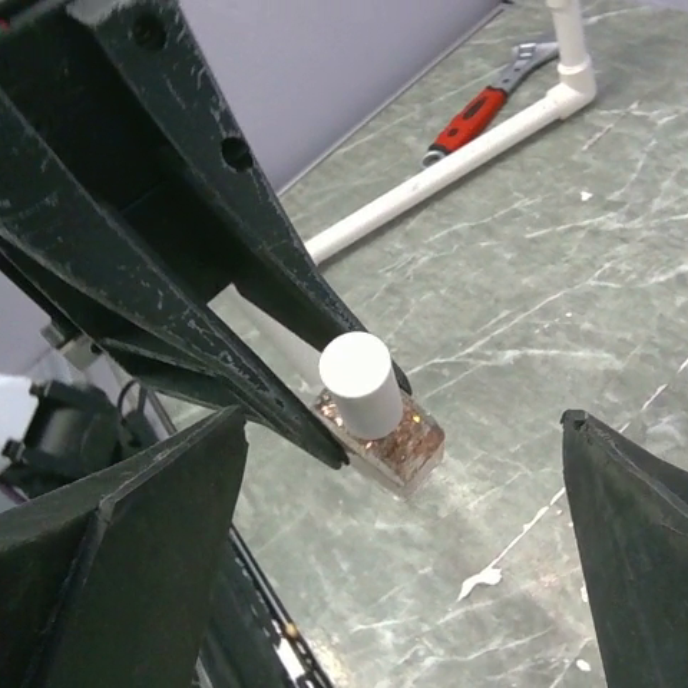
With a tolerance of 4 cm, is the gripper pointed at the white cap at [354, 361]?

Yes

